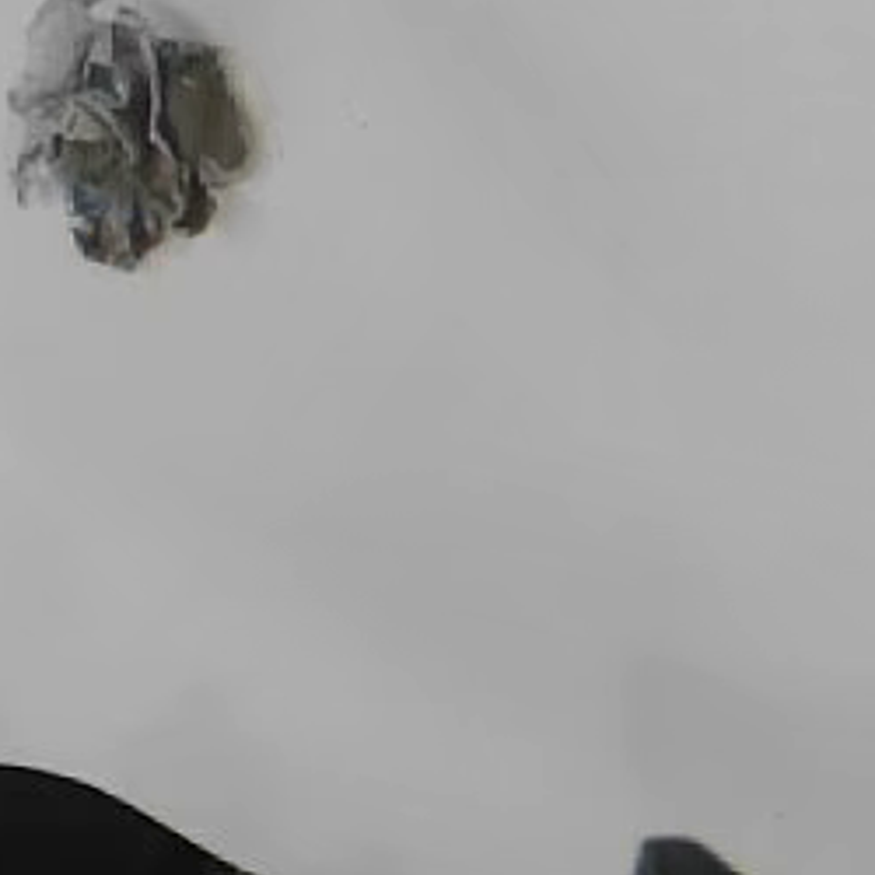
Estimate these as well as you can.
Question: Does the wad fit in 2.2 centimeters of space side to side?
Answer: Nope.

